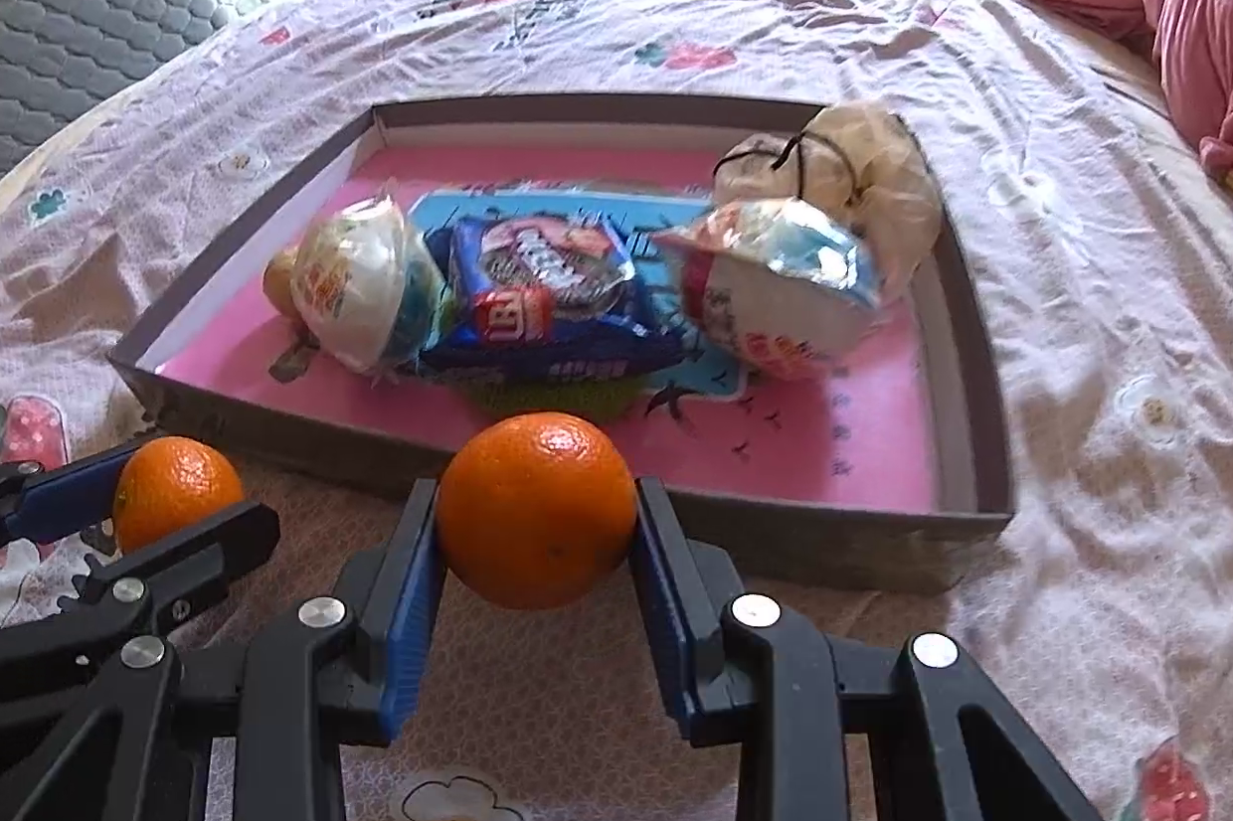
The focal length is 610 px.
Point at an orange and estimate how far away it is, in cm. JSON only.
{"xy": [538, 493], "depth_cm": 9.8}
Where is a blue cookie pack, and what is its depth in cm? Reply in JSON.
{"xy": [549, 300], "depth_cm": 15.9}
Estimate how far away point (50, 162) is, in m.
0.490
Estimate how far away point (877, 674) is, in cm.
6.6
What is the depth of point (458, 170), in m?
0.321
